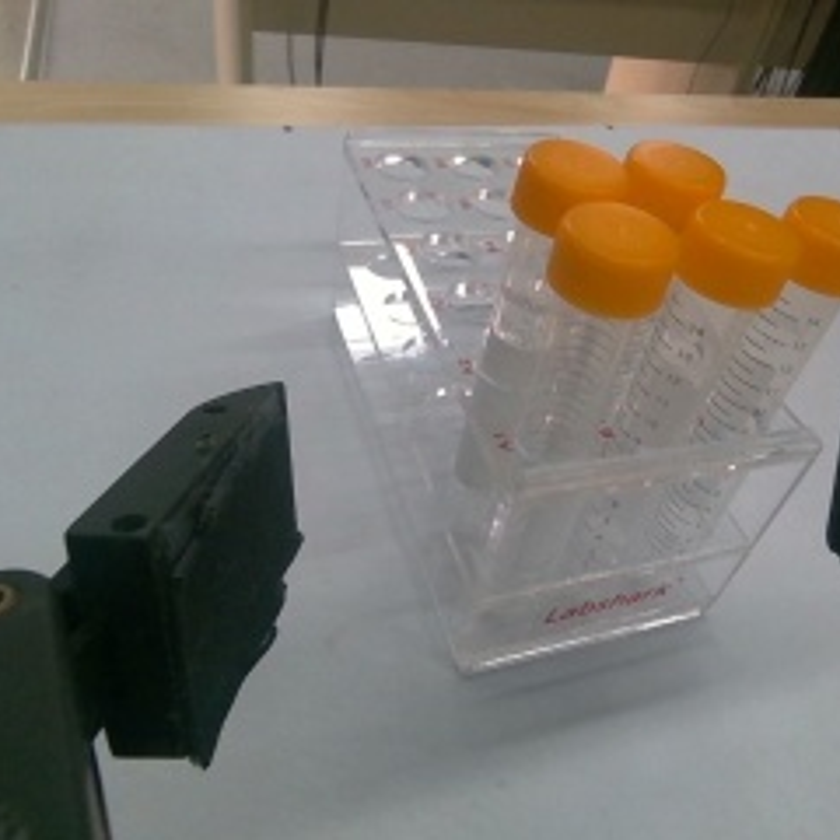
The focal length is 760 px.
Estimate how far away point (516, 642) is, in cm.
20.5
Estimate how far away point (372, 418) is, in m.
0.257
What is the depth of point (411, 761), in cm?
17.8
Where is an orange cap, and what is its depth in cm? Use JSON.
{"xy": [614, 260], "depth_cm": 12.2}
